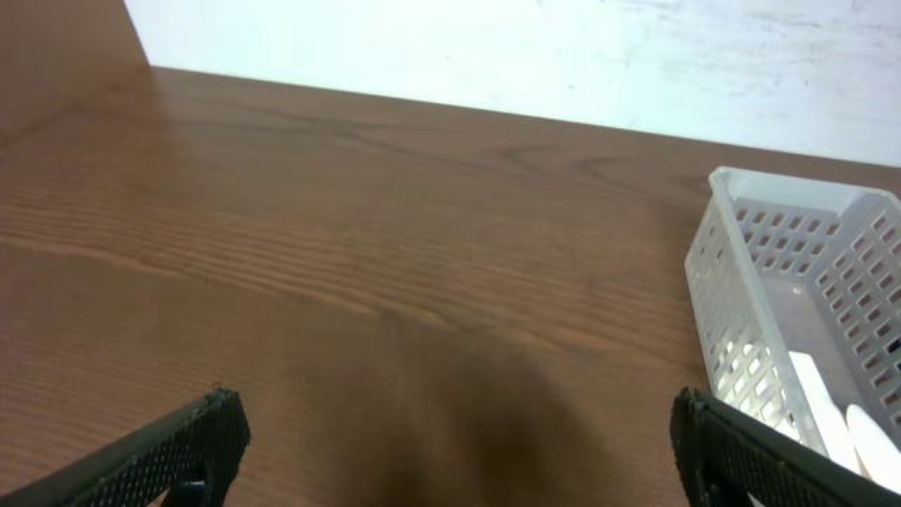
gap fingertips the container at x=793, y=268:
0.408 metres
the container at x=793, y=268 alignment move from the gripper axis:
right by 0.287 metres and down by 0.107 metres
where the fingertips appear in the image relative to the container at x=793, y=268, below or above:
below
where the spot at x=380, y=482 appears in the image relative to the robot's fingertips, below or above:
below
